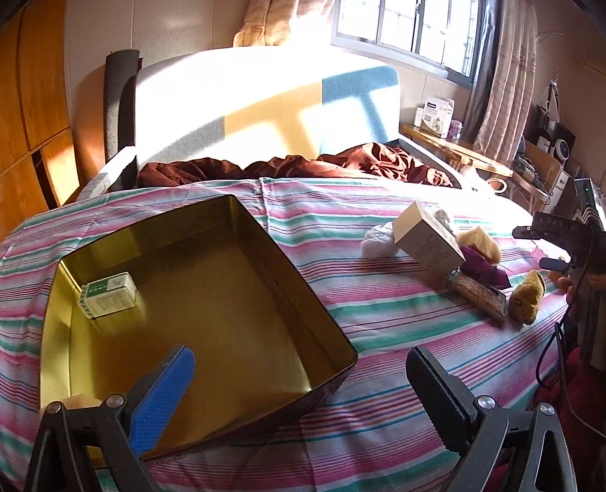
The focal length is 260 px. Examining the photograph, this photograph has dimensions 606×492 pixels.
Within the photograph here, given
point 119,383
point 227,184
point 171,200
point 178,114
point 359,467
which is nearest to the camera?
point 359,467

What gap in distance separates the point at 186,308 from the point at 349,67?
1.089 metres

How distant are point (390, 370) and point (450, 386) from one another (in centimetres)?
16.5

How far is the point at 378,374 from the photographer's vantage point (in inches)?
8.24

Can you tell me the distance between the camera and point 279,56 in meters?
0.803

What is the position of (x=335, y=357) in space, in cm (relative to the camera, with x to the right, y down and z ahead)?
(3.0, 9.9, 20.9)

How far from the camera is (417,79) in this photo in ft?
3.880

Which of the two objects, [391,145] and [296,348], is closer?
[296,348]

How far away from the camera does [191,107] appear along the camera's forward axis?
0.816 metres

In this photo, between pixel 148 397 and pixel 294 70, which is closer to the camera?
pixel 148 397

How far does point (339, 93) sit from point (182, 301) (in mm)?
1002

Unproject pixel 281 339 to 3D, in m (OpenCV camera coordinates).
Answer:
(-0.021, 0.092, 0.238)

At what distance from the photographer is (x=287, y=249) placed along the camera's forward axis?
0.355 metres

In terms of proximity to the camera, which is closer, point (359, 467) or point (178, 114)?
point (359, 467)

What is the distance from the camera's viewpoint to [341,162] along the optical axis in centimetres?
69.7

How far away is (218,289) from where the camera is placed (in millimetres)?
280

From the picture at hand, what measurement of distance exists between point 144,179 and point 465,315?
674 millimetres

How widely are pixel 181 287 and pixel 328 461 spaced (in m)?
0.245

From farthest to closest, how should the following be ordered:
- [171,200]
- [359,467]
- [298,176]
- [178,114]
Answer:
[178,114]
[298,176]
[171,200]
[359,467]

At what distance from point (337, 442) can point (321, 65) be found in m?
1.141

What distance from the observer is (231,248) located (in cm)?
33.6

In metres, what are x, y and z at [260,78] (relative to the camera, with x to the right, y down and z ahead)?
(-0.161, -0.661, 0.825)

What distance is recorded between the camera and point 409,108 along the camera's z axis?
129.2 centimetres
